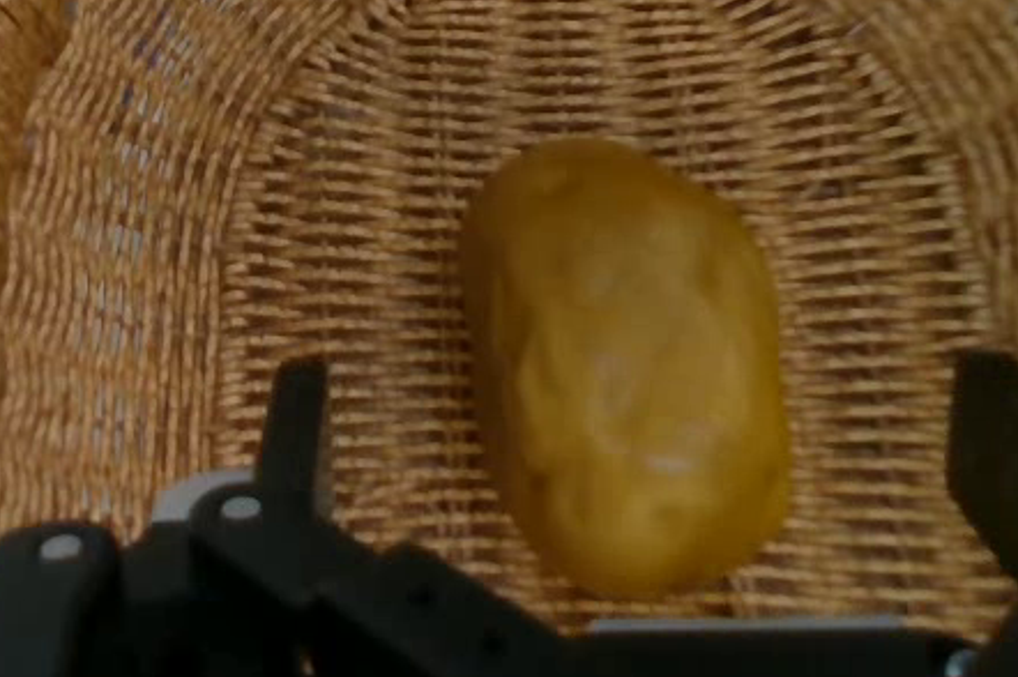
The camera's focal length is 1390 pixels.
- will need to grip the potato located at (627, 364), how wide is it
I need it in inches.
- 2.4 inches
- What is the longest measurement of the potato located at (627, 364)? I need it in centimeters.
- 9.3 centimeters end to end.
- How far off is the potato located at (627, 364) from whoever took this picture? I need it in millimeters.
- The potato located at (627, 364) sits about 261 millimeters away.
